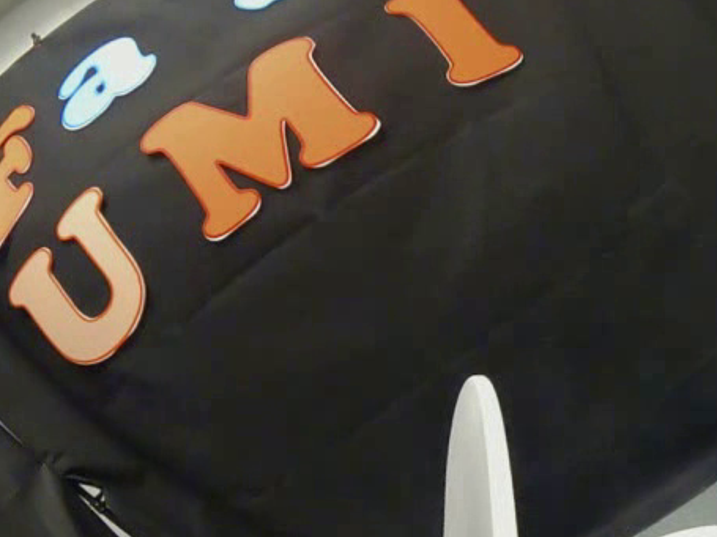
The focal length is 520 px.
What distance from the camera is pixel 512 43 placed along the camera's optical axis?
1.05 metres

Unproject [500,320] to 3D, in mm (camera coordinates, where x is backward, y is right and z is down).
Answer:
(-1089, 307, 127)

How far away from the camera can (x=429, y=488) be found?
1146mm

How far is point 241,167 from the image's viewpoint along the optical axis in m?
1.06

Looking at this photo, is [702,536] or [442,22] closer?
[702,536]

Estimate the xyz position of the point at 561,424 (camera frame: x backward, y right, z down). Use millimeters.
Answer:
(-1116, 485, 426)

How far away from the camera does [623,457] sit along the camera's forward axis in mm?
1128

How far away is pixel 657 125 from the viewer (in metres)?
1.04

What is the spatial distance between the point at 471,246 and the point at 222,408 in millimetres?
679

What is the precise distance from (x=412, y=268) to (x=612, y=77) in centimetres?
68.7

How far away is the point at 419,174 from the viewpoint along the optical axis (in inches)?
41.83

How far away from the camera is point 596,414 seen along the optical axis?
3.652 feet

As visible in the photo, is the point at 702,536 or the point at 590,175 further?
the point at 590,175

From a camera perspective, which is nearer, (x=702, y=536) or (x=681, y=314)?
(x=702, y=536)

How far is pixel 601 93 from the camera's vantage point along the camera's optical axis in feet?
3.42

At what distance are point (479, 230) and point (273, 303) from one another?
18.10 inches

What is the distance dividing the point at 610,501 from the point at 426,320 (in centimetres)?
79.8

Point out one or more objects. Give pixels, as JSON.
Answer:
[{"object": "lid", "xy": [478, 512]}]
